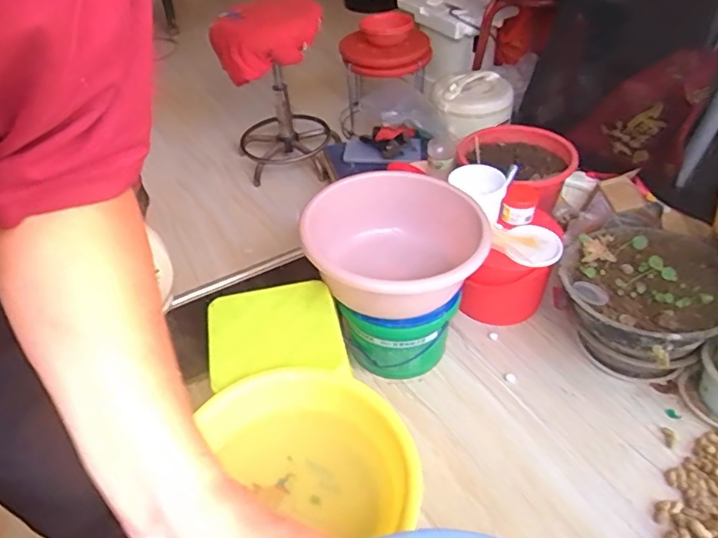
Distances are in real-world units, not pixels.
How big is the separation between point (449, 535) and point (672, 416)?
0.768 metres

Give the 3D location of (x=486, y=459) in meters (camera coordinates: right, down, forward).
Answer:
(0.254, 0.381, 1.118)

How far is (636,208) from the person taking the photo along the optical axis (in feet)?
4.626

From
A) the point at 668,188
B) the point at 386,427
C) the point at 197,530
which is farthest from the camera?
the point at 668,188

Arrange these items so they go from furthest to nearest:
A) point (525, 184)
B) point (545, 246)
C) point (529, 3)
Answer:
1. point (529, 3)
2. point (525, 184)
3. point (545, 246)

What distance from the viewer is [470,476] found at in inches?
43.21

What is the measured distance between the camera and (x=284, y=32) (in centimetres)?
163.8

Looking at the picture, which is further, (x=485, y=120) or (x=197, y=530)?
(x=485, y=120)

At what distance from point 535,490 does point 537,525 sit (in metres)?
0.062

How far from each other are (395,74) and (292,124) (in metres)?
0.426

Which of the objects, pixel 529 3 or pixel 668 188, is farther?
pixel 529 3

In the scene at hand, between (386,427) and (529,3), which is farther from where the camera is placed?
(529,3)

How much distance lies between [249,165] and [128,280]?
6.107 ft

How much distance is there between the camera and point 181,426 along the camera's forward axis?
0.250 meters

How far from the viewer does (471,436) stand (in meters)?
1.161

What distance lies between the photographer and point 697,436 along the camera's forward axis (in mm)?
1117

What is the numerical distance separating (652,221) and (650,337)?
0.435 metres

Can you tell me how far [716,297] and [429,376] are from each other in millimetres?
594

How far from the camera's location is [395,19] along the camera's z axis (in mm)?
2215

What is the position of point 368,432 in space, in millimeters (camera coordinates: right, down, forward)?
(14, 250, 850)

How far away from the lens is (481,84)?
5.892ft

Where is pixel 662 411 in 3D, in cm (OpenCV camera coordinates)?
(62.6, 29.5, 117.5)

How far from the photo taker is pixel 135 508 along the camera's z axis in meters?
0.236
